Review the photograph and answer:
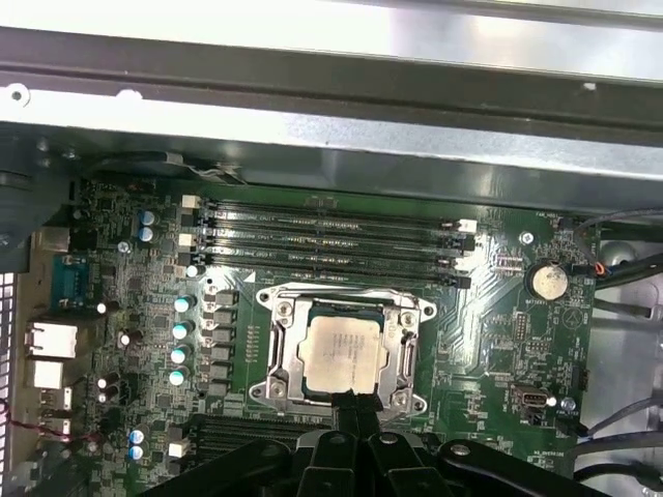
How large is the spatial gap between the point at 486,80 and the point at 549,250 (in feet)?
0.605

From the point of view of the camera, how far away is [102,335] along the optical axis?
23.5cm

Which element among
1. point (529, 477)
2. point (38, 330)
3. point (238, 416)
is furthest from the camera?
point (238, 416)

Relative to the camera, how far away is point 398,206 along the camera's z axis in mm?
235

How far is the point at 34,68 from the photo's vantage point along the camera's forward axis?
0.084 meters

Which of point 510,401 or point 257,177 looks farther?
point 510,401

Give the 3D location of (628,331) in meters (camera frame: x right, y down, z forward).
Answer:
(0.187, 0.049, 0.255)

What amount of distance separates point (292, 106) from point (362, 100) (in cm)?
1.4

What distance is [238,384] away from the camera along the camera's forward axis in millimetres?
240

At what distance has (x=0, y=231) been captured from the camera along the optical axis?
6.50 inches

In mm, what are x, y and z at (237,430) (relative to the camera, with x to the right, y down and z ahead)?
(-55, 103, 237)

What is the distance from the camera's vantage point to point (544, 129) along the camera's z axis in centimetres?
8.5

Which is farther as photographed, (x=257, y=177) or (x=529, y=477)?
(x=257, y=177)

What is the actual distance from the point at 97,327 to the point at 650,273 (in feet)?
1.072

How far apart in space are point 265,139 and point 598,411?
0.911ft

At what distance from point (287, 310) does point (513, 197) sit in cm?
13.3

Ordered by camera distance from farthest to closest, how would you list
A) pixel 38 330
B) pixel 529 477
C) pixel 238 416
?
pixel 238 416, pixel 38 330, pixel 529 477

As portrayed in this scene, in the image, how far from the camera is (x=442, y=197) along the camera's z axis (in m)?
0.217

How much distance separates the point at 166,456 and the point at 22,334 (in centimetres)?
10.0

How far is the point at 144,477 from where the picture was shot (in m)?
0.242

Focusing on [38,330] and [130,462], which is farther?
[130,462]

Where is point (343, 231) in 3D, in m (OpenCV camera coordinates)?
(0.007, -0.013, 0.235)

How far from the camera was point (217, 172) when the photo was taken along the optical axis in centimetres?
21.7
